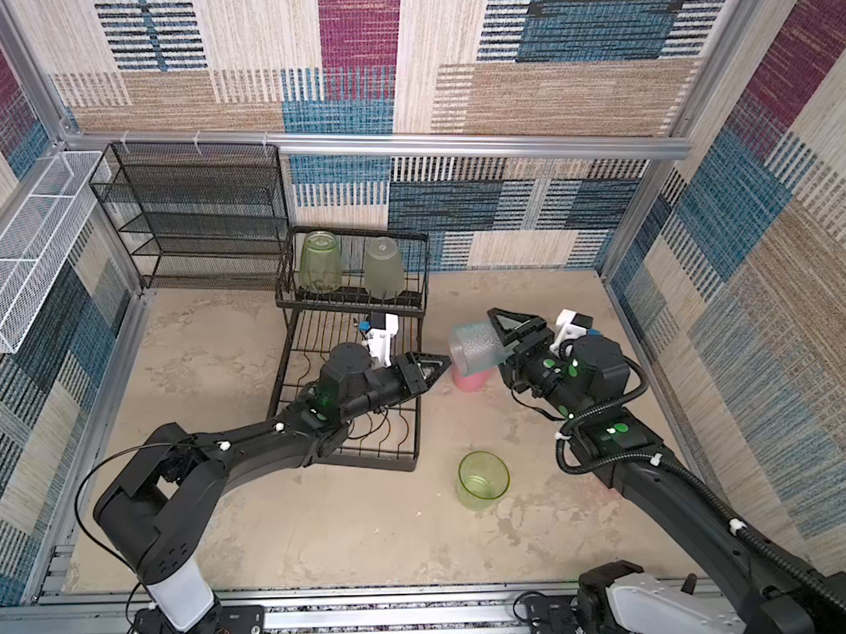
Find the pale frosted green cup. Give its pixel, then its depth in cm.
(384, 254), 85.6 cm
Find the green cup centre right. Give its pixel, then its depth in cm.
(484, 477), 89.5 cm
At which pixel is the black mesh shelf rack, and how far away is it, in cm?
(193, 214), 112.8 cm
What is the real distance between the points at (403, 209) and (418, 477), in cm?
59.4
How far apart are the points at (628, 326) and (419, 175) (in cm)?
62.7
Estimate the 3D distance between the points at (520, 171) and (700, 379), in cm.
54.9
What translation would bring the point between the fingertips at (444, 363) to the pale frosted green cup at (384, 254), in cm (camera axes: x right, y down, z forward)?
-9.4, -18.5, 5.2
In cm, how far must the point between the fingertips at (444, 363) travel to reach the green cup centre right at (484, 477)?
25.1
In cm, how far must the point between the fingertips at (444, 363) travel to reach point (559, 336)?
18.1
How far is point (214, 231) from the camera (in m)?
1.16
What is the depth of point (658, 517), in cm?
53.5
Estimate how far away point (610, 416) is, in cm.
62.6
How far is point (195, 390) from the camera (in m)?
1.03
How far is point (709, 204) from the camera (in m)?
0.91
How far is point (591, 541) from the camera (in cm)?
83.6
